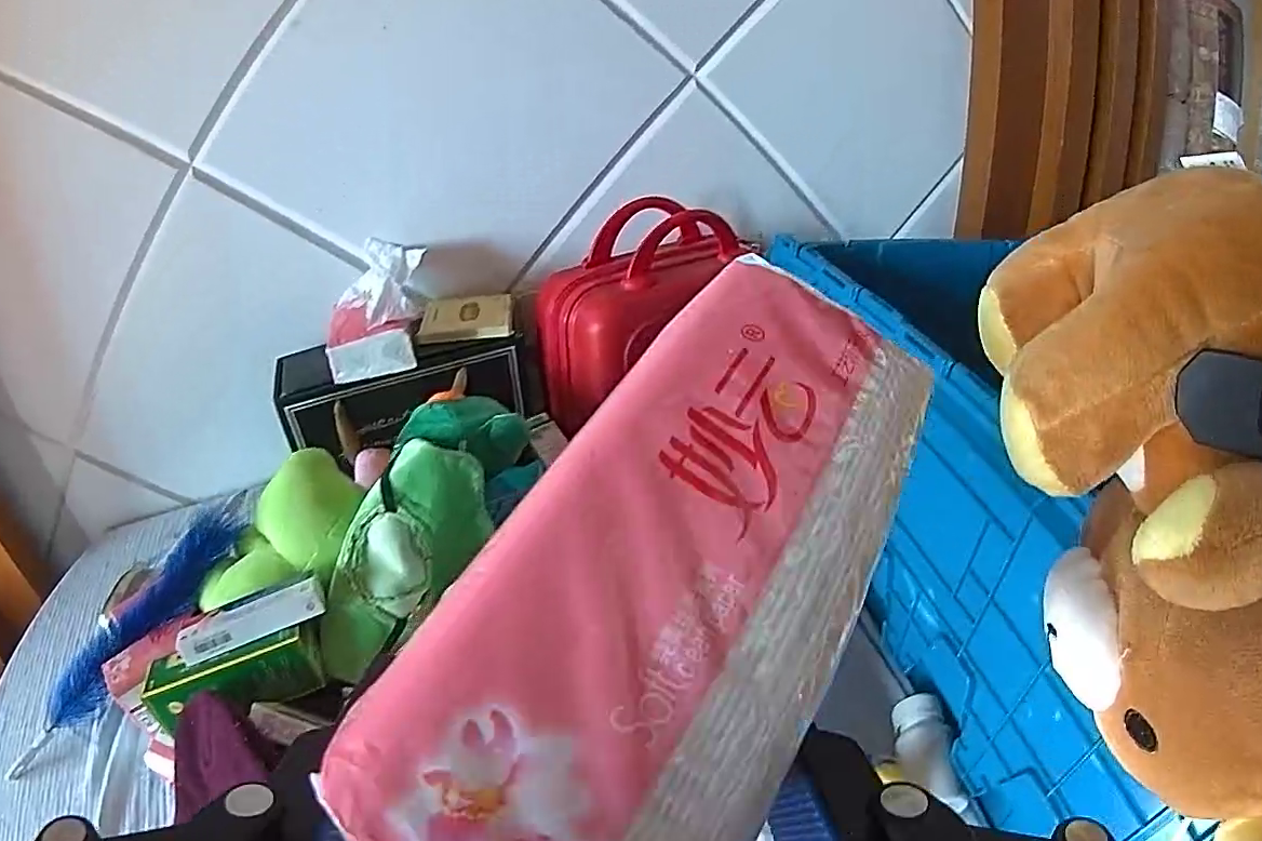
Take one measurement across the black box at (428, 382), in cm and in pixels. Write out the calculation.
True size: about 27.2 cm
Edge pixels: (277, 411), (523, 365)
Size in pixels = sqrt((523 - 277)^2 + (411 - 365)^2) = 250 px
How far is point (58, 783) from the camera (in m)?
0.490
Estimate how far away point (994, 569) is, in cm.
33.8
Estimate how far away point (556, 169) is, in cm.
69.3
